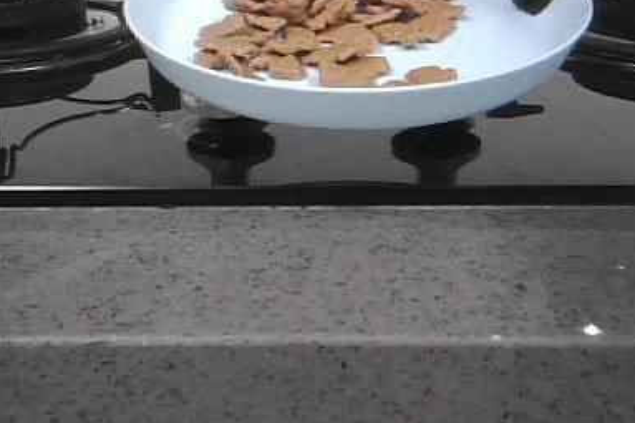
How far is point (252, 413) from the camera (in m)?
0.242
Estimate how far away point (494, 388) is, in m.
0.237
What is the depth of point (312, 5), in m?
0.334
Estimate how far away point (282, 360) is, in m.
0.234
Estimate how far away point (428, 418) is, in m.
0.242
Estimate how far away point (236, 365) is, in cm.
23.6
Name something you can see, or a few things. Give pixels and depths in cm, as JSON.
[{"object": "brown meat pieces", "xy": [327, 29], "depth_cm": 32.8}]
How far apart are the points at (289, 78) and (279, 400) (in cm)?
12.2
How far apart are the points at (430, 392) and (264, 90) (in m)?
0.106
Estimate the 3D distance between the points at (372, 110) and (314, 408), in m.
0.094
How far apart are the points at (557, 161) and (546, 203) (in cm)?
56.1
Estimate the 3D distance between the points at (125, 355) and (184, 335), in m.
0.018
